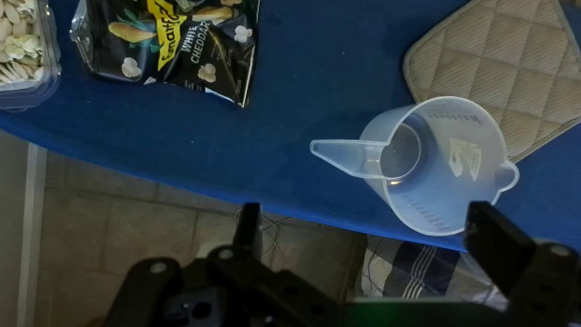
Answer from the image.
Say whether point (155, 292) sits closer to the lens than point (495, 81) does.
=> yes
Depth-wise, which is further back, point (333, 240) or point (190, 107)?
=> point (333, 240)
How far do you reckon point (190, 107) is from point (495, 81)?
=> about 375 mm
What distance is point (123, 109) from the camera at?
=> about 422 mm
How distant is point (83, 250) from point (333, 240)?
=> about 907 mm
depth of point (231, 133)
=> about 445 mm
